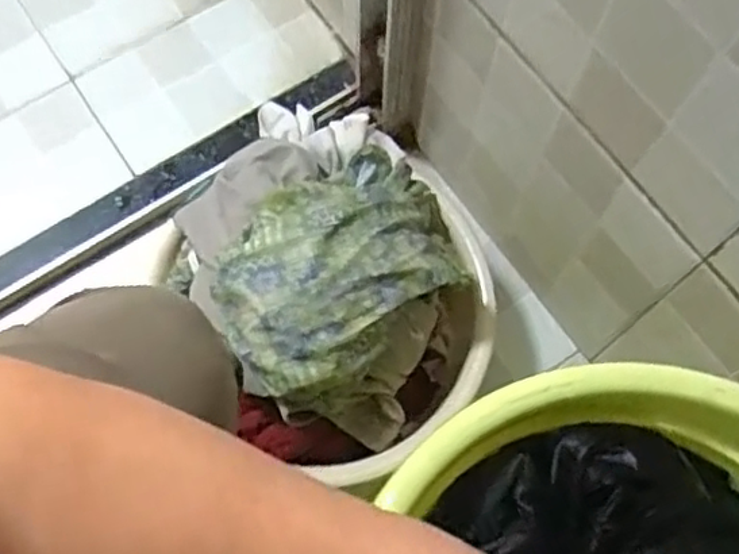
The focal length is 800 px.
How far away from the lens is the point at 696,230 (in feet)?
1.798

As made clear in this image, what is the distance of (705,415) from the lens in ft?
1.637

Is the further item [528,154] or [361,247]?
[528,154]

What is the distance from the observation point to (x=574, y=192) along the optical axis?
0.695 metres

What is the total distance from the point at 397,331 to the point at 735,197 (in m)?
0.248

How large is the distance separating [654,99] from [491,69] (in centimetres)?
19.4

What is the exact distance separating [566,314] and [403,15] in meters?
0.327

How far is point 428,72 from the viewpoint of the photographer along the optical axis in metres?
0.745

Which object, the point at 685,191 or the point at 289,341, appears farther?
the point at 289,341

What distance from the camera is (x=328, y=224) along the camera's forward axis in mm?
623

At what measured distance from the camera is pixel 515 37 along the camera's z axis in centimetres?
62.4

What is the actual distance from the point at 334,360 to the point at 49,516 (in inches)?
13.31

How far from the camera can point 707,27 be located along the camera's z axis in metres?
0.434

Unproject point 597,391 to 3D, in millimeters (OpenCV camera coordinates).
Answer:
(140, 70, 498)

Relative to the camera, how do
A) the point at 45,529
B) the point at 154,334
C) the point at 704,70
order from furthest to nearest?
the point at 704,70
the point at 154,334
the point at 45,529

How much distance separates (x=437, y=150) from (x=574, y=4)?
315 mm

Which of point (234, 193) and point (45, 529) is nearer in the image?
point (45, 529)

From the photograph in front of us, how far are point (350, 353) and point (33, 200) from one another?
49.9cm

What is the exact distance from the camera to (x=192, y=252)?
28.12 inches

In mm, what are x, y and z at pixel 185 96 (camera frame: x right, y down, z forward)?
(-217, -213, 943)

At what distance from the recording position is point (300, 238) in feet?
2.016

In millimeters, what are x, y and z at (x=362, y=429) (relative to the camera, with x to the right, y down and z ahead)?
(-6, 125, 662)

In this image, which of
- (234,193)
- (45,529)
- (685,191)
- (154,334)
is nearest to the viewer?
(45,529)
